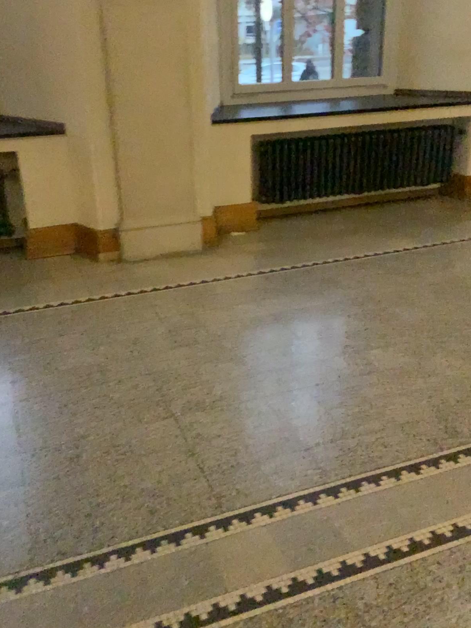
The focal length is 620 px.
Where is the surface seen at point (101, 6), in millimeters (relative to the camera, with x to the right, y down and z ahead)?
(-843, -1940, 3835)

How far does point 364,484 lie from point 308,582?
1.57ft

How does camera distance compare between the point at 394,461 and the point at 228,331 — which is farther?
the point at 228,331

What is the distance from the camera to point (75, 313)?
359 cm

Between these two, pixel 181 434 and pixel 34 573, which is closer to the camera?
pixel 34 573

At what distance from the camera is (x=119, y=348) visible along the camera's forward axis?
3.17 m

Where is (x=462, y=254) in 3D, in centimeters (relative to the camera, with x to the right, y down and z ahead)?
(159, -42, 438)

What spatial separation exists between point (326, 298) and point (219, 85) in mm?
2066

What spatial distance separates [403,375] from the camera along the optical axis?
113 inches

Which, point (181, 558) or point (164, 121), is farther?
point (164, 121)

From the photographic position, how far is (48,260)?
177 inches

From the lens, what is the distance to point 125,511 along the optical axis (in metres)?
2.09

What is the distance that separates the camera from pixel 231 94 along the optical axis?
4.87 m

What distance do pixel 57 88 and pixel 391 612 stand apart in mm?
3794

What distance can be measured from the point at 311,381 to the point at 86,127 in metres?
2.45

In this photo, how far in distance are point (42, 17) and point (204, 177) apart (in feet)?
5.10

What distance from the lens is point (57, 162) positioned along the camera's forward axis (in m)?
4.38

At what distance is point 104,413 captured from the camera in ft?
8.62

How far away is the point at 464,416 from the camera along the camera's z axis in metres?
2.56

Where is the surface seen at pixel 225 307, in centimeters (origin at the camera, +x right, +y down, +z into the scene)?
(-6, -4, 363)

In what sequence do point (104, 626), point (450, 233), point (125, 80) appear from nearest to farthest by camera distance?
1. point (104, 626)
2. point (125, 80)
3. point (450, 233)

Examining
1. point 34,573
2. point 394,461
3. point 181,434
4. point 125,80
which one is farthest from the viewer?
point 125,80

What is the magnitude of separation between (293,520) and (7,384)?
1.51m
